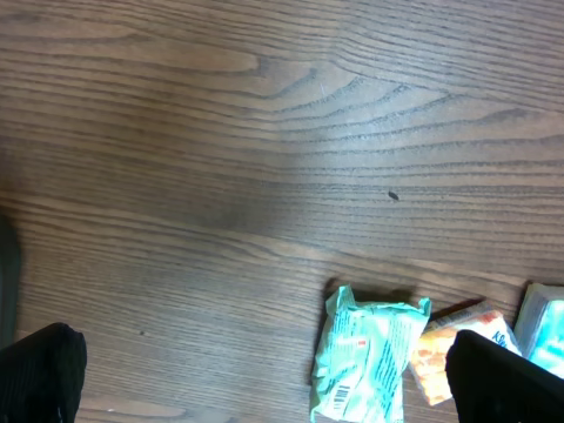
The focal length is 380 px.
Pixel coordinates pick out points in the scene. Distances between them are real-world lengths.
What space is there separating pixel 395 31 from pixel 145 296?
0.852 ft

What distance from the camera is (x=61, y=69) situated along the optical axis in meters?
0.248

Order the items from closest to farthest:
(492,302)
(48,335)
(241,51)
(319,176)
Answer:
(48,335) < (241,51) < (319,176) < (492,302)

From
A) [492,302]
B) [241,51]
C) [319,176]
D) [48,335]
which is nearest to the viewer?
[48,335]

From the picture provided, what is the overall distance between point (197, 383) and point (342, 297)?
14.2 centimetres

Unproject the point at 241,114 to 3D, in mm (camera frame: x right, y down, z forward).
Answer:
(-28, -66, 260)

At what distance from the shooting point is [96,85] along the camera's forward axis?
25.1 centimetres

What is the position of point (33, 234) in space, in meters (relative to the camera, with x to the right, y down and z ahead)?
(-0.186, 0.017, 0.274)

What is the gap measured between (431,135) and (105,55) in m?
0.228

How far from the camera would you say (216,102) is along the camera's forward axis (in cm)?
25.8

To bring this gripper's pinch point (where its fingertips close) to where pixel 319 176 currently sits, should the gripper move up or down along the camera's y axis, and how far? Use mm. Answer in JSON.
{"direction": "up", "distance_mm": 59}

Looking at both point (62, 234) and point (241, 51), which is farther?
point (62, 234)

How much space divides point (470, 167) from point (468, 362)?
218mm

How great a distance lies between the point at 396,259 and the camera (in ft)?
0.951

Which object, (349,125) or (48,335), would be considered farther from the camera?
(349,125)

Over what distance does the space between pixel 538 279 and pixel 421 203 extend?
0.113 metres

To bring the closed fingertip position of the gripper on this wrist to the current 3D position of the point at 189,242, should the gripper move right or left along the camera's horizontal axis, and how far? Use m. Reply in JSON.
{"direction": "left", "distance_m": 0.063}

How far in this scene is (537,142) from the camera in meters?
0.273

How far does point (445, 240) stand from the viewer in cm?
28.8

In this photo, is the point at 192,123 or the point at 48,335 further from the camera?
the point at 192,123

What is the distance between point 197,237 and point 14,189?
13.7cm

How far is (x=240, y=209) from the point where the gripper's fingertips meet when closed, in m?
0.186

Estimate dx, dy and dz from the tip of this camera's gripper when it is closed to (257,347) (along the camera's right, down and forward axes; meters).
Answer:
(-0.014, 0.074, 0.208)

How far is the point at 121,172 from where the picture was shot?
26.6 cm

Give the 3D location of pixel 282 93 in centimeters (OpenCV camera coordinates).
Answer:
(0.0, -8.0, 25.8)

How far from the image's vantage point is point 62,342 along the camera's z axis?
0.089 metres

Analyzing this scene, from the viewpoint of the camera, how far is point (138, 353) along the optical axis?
30.1cm
